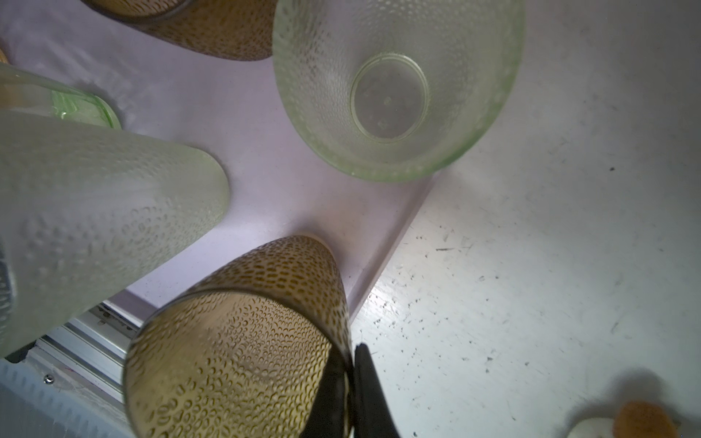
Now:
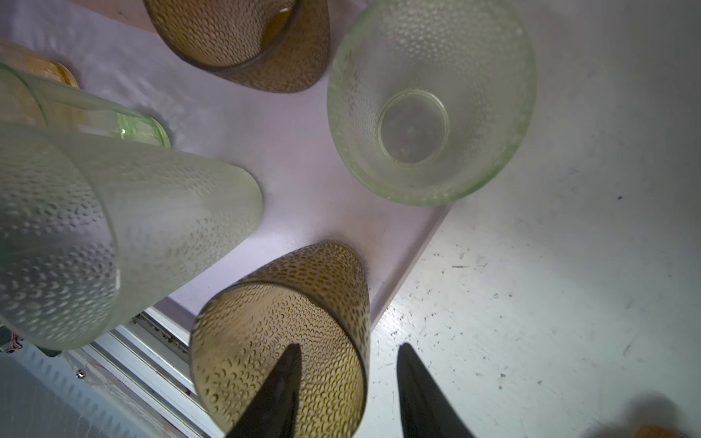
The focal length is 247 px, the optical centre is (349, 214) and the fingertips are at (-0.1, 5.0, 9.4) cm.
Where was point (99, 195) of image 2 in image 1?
out of view
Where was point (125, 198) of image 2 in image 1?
[17, 185]
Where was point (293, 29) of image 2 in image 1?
out of view
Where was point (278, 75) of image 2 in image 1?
[221, 31]
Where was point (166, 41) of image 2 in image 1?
out of view
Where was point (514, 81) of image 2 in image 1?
[498, 25]
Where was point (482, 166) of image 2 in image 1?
[462, 133]
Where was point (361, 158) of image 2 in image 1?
[326, 131]
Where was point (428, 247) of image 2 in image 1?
[409, 230]
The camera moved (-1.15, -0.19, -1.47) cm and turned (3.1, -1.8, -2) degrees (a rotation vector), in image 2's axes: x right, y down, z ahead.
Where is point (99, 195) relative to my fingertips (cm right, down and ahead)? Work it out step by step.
Same point in image 1: out of view, so can't triangulate
Estimated depth ≈ 8.1 cm
Right of the camera = (x − centre x) × depth ÷ focal length = (99 − 349) × 8.1 ÷ 247 = -8.2 cm
Down from the camera = (y − centre y) × depth ÷ focal length = (195 − 214) × 8.1 ÷ 247 = -0.6 cm
Offset = (right, down, depth) − fingertips = (-8.2, -0.6, 8.1) − (-0.1, 5.0, 9.4) = (-8.1, -5.6, -1.3) cm
Between the fingers? no
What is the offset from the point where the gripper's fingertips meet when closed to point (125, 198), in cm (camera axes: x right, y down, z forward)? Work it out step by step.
Same point in image 1: (17, 185)
Lens distortion: small
With the camera's turn undone = (17, 185) rotated by (-3.1, 1.8, 2) degrees = (41, 188)
Shift in x = 41 − 125 = -84 px
Pixels from centre = 41 − 349 = -308 px
Depth = (focal length × move right − pixels from centre × move ahead) ÷ shift = (247 × (-1.15) − (-308) × (-1.47)) ÷ (-84) = (-284.05 − 452.76) ÷ (-84) = -736.81 ÷ (-84) = 8.8 cm
Right of the camera = (x − centre x) × depth ÷ focal length = (125 − 349) × 8.8 ÷ 247 = -8.0 cm
Down from the camera = (y − centre y) × depth ÷ focal length = (198 − 214) × 8.8 ÷ 247 = -0.6 cm
Offset = (right, down, depth) − fingertips = (-8.0, -0.6, 8.8) − (-0.1, 5.0, 9.4) = (-7.9, -5.6, -0.6) cm
Between the fingers? no
